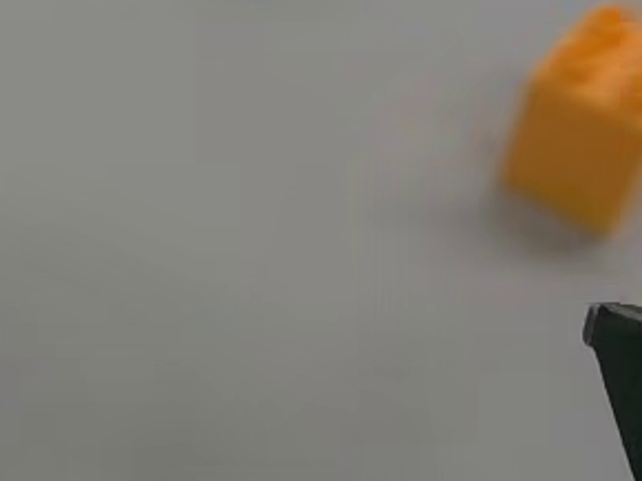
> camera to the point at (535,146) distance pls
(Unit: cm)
19.5 centimetres.
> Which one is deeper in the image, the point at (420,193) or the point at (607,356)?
The point at (420,193).
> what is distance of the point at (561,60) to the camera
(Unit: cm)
19.0 centimetres.
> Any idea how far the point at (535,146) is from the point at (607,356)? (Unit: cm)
10.0 centimetres.
